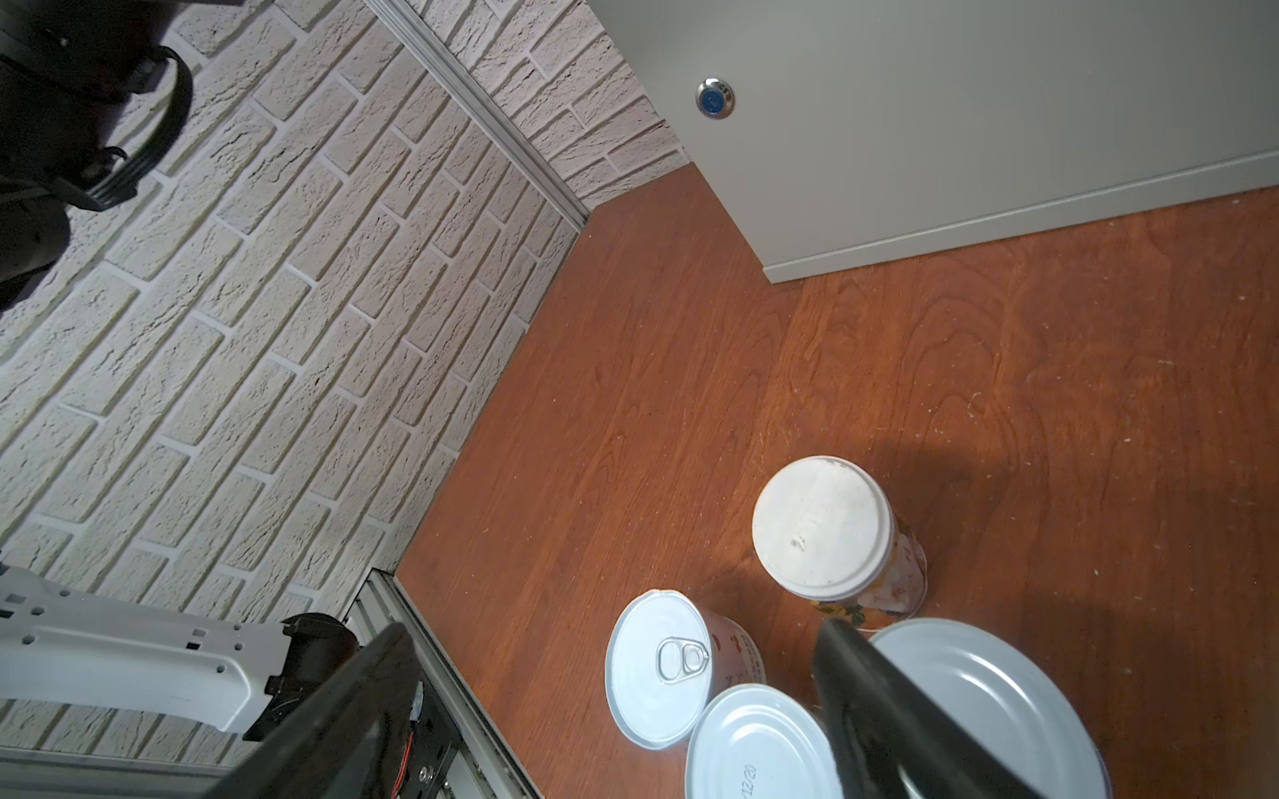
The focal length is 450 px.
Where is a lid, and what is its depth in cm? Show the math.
Pixel: (823, 517)
Edges: (774, 578), (872, 479)
Size in the image = √((872 - 774)² + (578 - 479)²) = 139 px
Actual size ≈ 6.4 cm
Distance = focal length · actual size / size in the image = 450 · 6.4 / 139 = 20.7 cm
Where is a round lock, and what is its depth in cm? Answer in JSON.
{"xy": [713, 90], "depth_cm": 30.1}
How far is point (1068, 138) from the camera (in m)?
0.24
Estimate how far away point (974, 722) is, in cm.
15.9
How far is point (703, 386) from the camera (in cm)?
42.9
